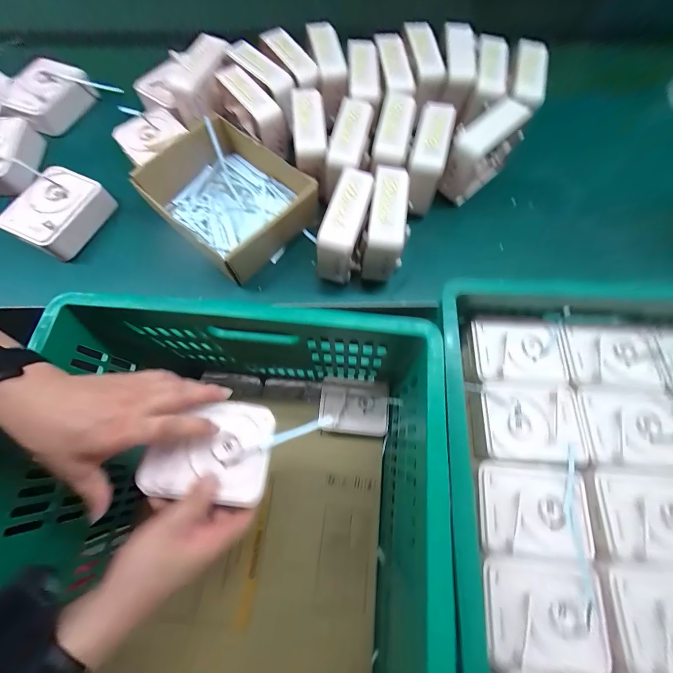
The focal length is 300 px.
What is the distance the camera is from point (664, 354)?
1.370 ft

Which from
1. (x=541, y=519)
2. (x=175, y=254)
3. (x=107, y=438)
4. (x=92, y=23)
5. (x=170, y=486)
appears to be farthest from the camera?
(x=92, y=23)

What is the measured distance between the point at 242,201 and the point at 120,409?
1.177 ft

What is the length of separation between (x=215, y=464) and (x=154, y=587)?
0.10m

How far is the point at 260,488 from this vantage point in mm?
318

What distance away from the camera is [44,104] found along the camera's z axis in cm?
51.1

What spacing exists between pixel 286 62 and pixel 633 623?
0.84 meters

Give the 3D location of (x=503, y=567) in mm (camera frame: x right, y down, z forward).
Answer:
(186, 258, 338)

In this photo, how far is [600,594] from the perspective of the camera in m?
0.33

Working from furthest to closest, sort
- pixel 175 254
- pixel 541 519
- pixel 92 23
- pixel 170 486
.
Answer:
1. pixel 92 23
2. pixel 175 254
3. pixel 541 519
4. pixel 170 486

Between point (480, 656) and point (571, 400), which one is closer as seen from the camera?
point (480, 656)

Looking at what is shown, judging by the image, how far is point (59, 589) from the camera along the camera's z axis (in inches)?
8.93

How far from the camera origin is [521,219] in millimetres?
524

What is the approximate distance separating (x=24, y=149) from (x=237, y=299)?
0.48m

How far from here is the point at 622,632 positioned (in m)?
0.32

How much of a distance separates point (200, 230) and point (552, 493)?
590 mm

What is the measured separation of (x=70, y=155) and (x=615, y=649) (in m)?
1.04

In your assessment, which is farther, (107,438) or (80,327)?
(80,327)

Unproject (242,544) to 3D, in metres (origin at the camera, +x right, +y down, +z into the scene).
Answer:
(-0.165, 0.364, 0.528)

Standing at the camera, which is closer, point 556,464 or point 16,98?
point 556,464

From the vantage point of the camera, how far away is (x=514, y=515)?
35.3cm

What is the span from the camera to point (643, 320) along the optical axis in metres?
0.43

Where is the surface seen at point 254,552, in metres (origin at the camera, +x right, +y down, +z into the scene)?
(-0.140, 0.369, 0.516)
